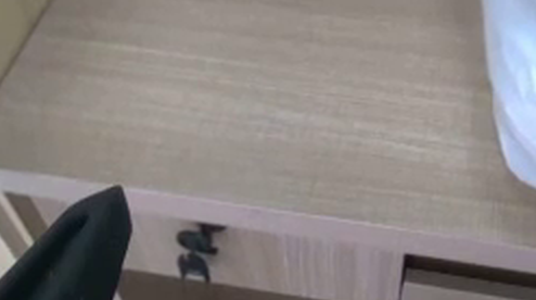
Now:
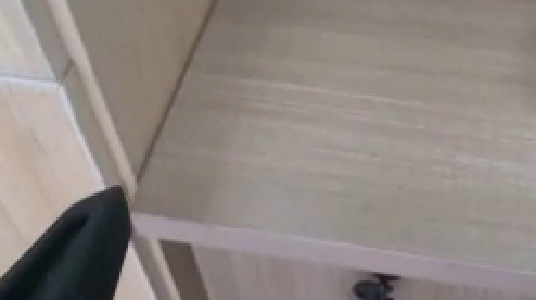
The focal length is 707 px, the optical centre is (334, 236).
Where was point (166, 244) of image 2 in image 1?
[11, 197]
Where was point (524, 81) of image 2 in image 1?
[355, 44]
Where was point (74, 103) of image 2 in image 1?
out of view
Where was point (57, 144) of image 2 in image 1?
out of view
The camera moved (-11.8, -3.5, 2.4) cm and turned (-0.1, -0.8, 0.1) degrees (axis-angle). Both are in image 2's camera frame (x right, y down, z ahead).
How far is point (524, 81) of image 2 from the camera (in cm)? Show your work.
Match in image 1: (355, 44)
Lens distortion: small
Without the rotation = (355, 44) rotated by (0.1, 0.8, -0.1) degrees = (365, 43)
Disparity in x = 365 - 524 = -159 px
Pixels from centre = 365 - 334 = 31 px
Depth = (focal length · move right - pixels from centre · move ahead) / disparity = (707 · (-11.8) - 31 · 2.4) / (-159) = (-8342.6 - 74.4) / (-159) = -8417 / (-159) = 52.9 cm
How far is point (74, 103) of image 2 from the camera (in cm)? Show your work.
Match in image 1: out of view, so can't triangulate
Depth by eye ≈ 38.5 cm
